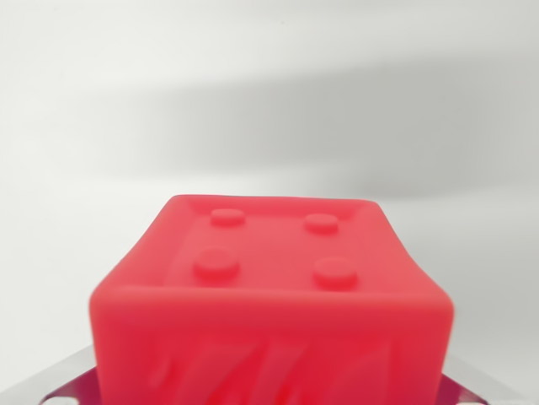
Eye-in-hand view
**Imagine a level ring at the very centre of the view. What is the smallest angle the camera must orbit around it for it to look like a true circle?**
17 deg

